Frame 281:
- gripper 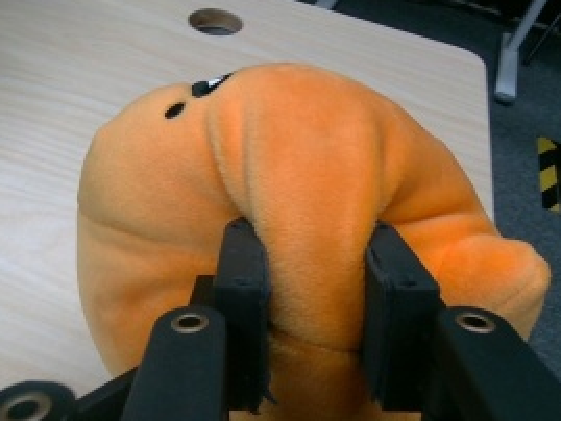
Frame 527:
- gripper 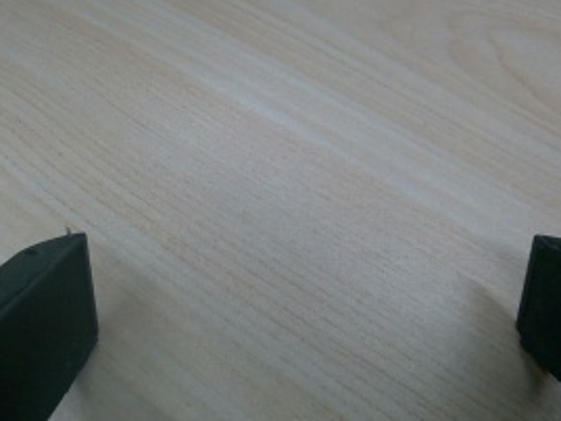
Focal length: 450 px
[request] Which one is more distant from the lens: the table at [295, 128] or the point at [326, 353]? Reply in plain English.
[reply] I'd go with the table at [295, 128].
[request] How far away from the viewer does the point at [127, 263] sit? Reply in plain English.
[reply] It's 10.4 cm away.
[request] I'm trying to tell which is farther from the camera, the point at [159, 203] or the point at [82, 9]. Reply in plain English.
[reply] The point at [82, 9].
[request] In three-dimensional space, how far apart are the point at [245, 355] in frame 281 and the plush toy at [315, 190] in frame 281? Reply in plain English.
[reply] approx 3.2 cm
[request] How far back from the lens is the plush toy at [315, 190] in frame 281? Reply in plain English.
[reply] 8.4 cm, roughly.
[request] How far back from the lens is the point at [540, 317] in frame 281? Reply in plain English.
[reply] Its depth is about 103.9 cm.
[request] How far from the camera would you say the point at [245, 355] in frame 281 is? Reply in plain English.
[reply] That's 7.2 cm.
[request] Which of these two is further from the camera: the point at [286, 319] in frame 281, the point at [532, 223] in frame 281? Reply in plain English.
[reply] The point at [532, 223] in frame 281 is further.
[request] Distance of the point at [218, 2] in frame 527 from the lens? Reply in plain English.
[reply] Approximately 14.8 cm.
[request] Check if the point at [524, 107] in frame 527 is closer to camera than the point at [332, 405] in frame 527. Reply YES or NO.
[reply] NO.
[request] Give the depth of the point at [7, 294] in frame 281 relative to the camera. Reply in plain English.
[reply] I'd estimate 21.3 cm.
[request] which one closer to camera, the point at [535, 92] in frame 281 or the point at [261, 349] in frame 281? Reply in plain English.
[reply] The point at [261, 349] in frame 281 is closer to the camera.
